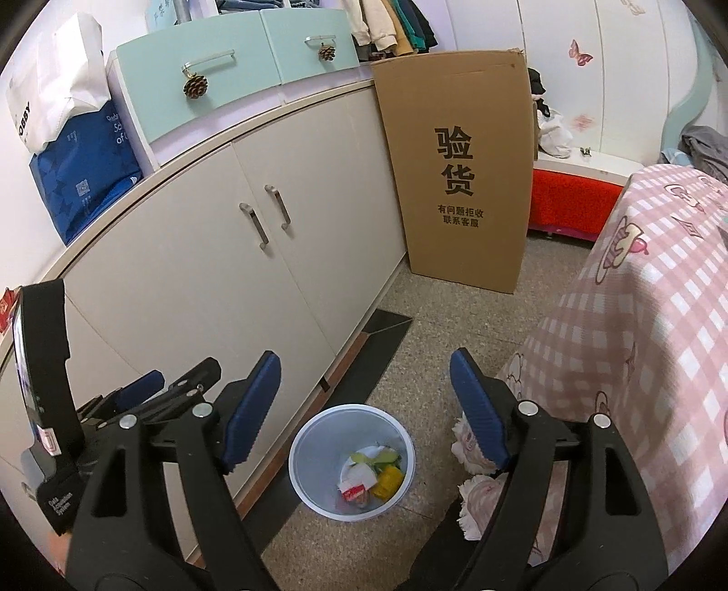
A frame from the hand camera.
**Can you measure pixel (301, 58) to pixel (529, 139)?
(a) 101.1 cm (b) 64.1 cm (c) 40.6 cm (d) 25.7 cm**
b

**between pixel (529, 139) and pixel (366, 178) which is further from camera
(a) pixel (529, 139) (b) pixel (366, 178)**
b

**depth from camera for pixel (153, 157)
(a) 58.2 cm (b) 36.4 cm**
b

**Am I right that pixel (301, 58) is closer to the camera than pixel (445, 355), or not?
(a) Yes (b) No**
a

